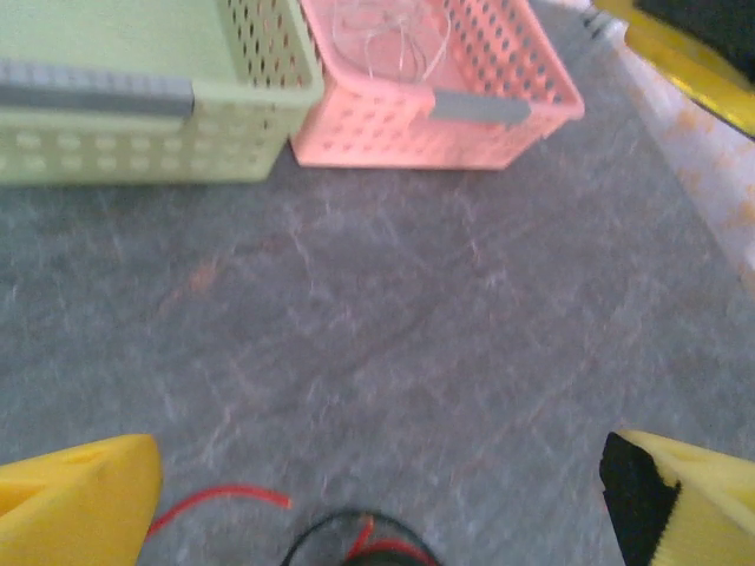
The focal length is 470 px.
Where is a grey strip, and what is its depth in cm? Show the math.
Position in the image: (30, 85)
Edges: (95, 111), (97, 71)
Span in the image = sqrt((97 - 95)^2 + (111 - 71)^2) = 40 px
Actual span: about 1.5 cm
Distance from the camera = focal length * actual span / span in the image = 470 * 1.5 / 40 = 17.6 cm
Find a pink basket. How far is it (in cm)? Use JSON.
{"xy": [486, 85], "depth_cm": 40.7}
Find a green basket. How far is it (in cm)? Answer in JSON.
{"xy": [135, 91], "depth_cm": 18.0}
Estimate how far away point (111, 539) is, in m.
0.080
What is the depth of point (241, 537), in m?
0.205
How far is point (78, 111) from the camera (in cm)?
18.0
